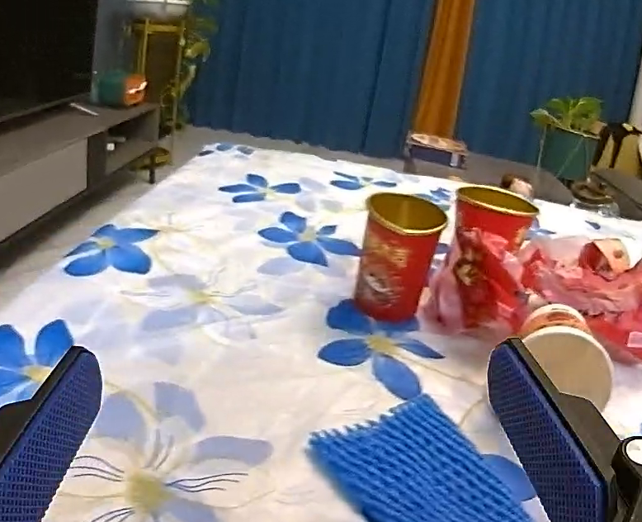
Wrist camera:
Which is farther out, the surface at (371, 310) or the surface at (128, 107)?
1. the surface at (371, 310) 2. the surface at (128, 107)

2

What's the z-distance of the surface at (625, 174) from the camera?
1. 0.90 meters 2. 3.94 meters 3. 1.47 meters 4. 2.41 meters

4

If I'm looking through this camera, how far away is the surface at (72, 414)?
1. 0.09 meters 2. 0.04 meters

1

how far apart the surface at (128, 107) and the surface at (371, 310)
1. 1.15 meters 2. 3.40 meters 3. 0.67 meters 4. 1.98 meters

4

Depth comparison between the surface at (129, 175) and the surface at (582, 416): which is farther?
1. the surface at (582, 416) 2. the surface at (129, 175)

2

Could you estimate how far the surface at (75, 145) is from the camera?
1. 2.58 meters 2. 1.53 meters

2

